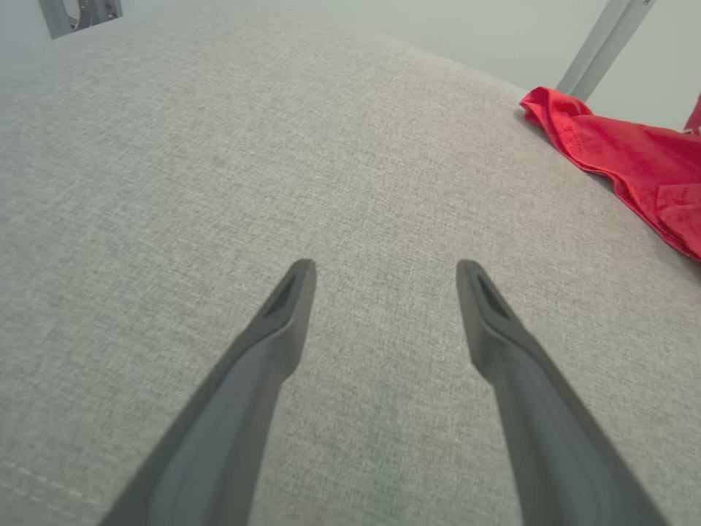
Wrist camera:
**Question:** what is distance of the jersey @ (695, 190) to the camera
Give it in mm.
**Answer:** approx. 213 millimetres

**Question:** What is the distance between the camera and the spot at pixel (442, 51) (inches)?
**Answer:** approx. 25.9 inches

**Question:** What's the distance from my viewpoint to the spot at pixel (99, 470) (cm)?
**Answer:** approx. 12.3 centimetres

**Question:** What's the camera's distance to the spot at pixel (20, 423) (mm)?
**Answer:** approx. 126 millimetres

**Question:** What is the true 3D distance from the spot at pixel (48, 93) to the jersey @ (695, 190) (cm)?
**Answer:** approx. 41.0 centimetres

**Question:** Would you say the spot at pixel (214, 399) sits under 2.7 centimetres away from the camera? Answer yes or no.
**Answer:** no

